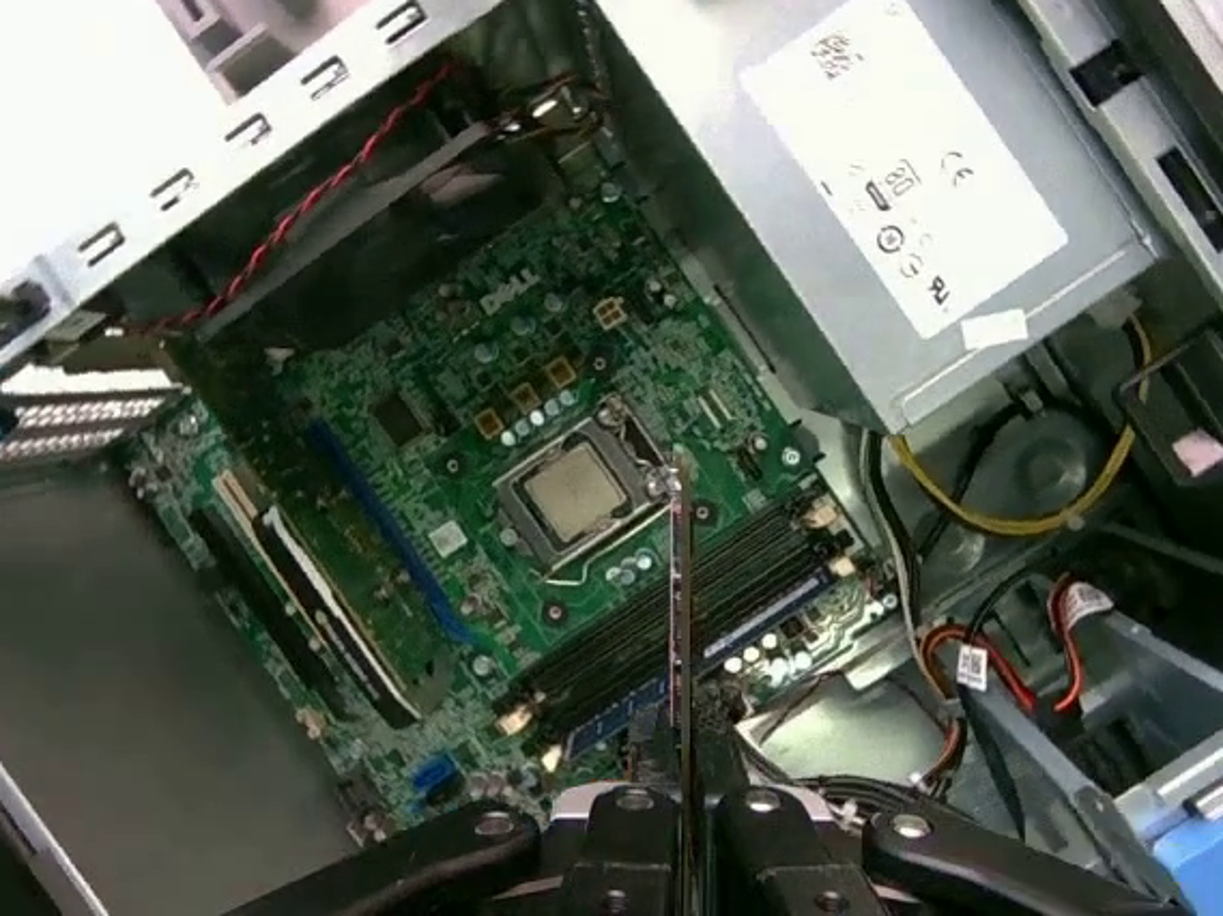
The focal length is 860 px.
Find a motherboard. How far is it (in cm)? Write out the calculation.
Position in the image: (418, 508)
Opposite edges: (248, 640), (751, 368)
Span in pixels = √((751 - 248)² + (640 - 368)²) = 572 px
Actual span ≈ 24.3 cm
Distance from the camera = focal length · actual span / span in pixels = 860 · 24.3 / 572 = 36.5 cm
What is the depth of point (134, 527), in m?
0.35
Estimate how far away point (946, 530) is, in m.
0.36
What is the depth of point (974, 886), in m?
0.10
